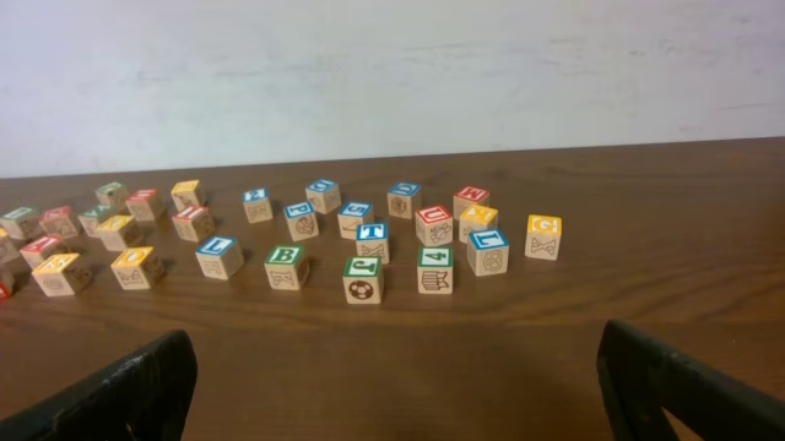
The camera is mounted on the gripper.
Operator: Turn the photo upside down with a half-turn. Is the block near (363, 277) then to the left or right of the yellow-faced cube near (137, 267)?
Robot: left
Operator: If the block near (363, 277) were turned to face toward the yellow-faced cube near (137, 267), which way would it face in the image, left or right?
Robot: left
